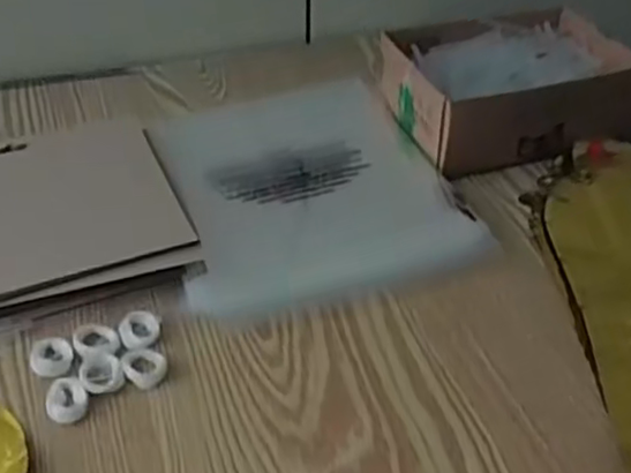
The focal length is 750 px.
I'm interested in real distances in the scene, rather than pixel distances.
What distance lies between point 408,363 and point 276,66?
37.4 cm

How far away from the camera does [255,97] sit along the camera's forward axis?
0.673 m

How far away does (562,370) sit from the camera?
448 millimetres

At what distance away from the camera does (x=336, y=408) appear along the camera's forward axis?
16.76 inches

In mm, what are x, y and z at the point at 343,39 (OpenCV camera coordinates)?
(29, -204, 773)

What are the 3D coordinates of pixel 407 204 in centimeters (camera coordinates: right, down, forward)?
(6.9, -2.4, 55.6)

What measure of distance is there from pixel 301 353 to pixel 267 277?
68mm

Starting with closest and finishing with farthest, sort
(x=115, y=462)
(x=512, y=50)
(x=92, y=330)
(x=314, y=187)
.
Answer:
(x=115, y=462), (x=92, y=330), (x=314, y=187), (x=512, y=50)

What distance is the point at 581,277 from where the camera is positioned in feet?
1.664

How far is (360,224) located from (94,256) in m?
0.187

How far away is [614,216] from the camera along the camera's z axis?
1.783 ft

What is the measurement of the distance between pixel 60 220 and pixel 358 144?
0.777 feet

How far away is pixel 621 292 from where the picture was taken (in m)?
0.489

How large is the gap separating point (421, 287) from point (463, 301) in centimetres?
2.9

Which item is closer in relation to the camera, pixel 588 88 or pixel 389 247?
pixel 389 247

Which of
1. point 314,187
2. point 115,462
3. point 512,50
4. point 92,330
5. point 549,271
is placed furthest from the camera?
point 512,50

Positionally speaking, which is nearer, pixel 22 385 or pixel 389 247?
pixel 22 385

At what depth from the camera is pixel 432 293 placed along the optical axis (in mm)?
496

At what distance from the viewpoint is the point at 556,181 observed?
0.586 m

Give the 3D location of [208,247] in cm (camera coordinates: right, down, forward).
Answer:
(-7.4, 0.8, 51.5)

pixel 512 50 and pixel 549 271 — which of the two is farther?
pixel 512 50

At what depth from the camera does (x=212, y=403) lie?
428mm

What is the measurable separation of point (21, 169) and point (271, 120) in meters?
0.203
